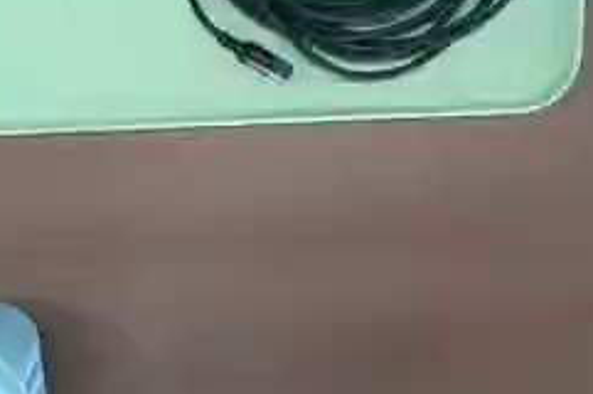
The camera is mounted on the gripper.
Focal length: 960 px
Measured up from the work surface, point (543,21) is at 0.0 cm.
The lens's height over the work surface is 58.4 cm.
